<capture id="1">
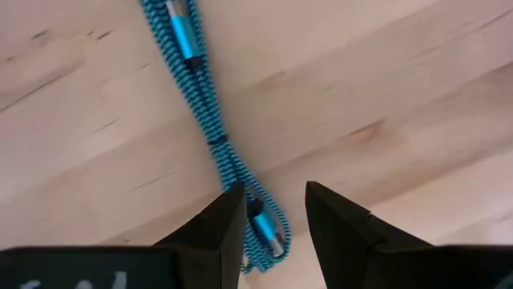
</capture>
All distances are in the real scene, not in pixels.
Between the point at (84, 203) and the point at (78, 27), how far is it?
0.089 m
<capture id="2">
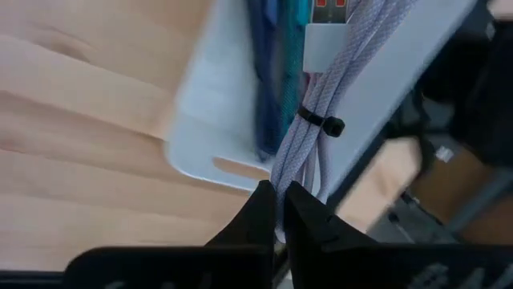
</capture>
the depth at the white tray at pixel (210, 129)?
0.245 m
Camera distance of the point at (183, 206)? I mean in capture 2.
0.284 m
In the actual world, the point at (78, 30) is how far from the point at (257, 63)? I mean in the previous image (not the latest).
0.084 m
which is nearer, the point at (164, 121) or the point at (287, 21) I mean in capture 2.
The point at (287, 21)
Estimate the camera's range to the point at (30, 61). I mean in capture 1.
0.121 m
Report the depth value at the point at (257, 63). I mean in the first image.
0.128 m
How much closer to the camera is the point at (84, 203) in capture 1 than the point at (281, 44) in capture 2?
0.061 m
